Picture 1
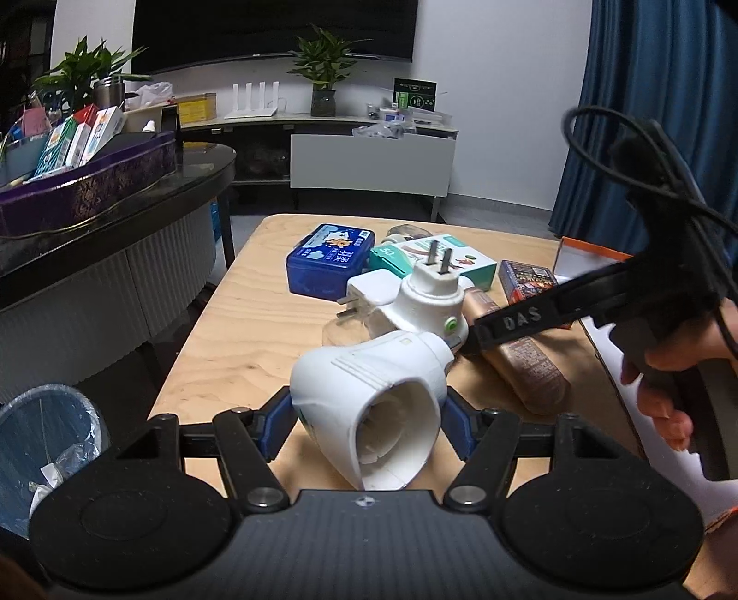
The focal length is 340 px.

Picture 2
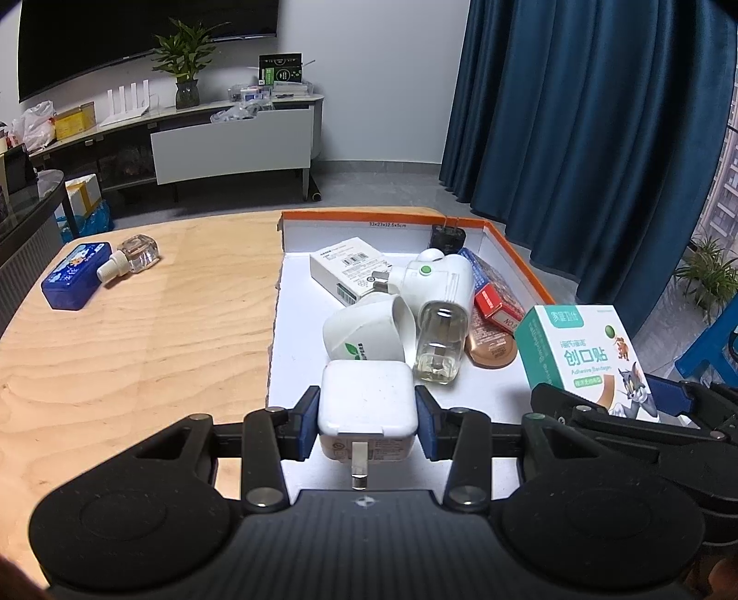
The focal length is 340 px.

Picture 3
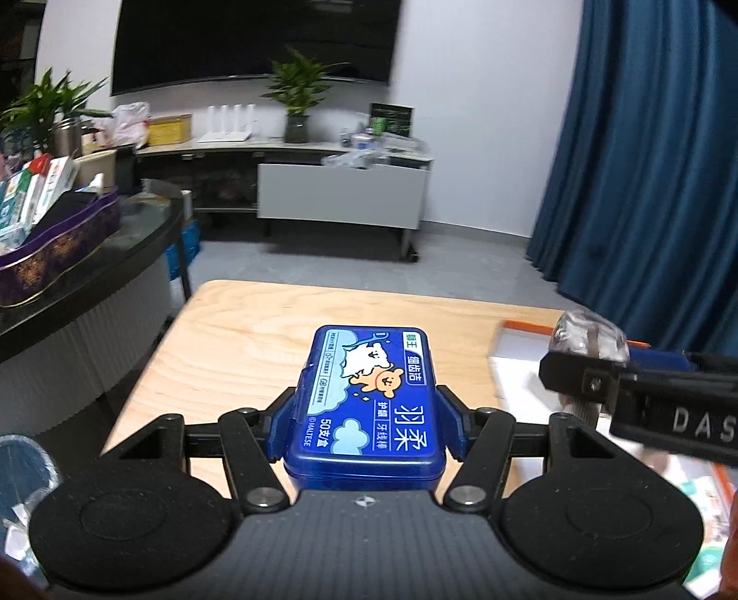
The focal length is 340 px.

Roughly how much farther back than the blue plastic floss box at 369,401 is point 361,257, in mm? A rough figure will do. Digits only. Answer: 1293
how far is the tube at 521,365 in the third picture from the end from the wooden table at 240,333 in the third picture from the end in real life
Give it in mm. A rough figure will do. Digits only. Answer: 197
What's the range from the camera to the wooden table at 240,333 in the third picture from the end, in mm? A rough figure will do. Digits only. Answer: 244
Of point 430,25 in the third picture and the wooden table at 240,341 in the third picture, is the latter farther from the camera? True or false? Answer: false
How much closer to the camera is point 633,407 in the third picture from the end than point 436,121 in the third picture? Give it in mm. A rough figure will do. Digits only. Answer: 1219
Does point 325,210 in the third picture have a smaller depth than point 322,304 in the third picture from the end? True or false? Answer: false
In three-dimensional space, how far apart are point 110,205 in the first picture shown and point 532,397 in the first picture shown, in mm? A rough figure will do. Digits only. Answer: 435
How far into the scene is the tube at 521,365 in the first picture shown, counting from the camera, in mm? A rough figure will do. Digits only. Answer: 201
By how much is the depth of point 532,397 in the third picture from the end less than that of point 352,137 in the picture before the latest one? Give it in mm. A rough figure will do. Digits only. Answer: 1391
